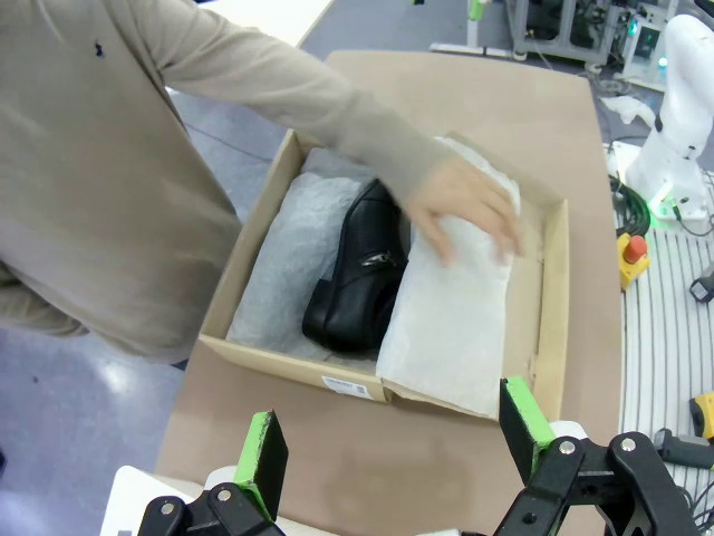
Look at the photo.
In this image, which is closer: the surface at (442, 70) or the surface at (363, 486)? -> From the camera's viewpoint, the closer of the surface at (442, 70) and the surface at (363, 486) is the surface at (363, 486).
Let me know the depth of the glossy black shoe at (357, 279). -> In camera coordinates, the glossy black shoe at (357, 279) has a depth of 18.9 inches.
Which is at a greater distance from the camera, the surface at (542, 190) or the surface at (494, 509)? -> Given the surface at (542, 190) and the surface at (494, 509), the farther one from the lens is the surface at (542, 190).
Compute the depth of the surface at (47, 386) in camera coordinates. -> The depth of the surface at (47, 386) is 62.9 inches.
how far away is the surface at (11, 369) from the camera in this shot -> The surface at (11, 369) is at a depth of 65.8 inches.
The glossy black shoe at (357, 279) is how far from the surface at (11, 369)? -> distance from the surface at (11, 369) to the glossy black shoe at (357, 279) is roughly 93.4 inches
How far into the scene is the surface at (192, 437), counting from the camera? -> The picture puts the surface at (192, 437) at a depth of 19.6 inches.
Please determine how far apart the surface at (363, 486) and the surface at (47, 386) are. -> From the surface at (363, 486) to the surface at (47, 386) it is 78.5 inches.
